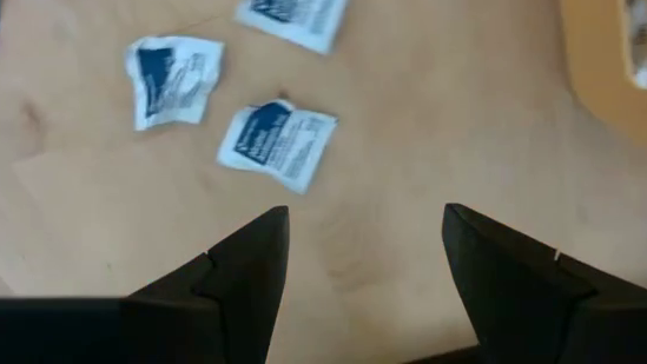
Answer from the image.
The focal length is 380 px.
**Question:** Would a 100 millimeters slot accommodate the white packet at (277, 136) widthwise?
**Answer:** Yes

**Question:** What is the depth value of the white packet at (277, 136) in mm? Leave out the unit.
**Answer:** 195

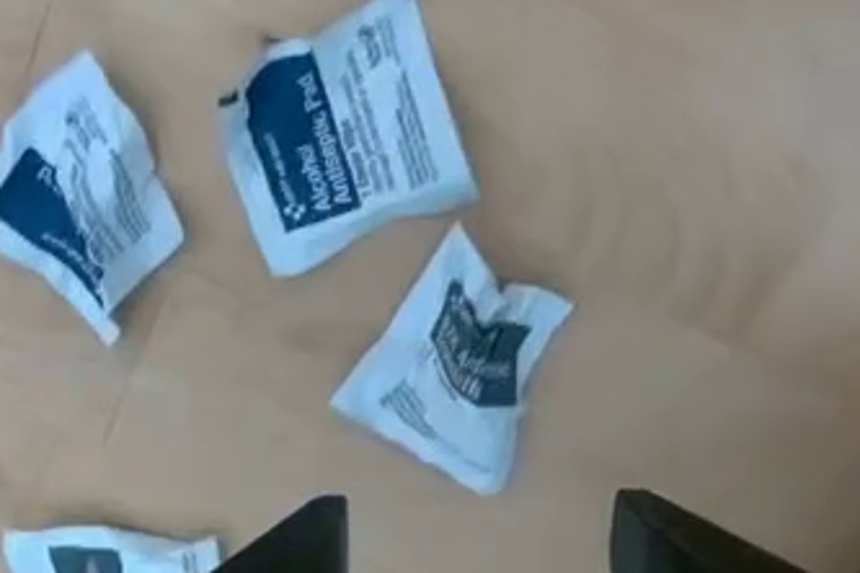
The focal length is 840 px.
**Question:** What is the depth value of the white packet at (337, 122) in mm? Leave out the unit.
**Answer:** 177

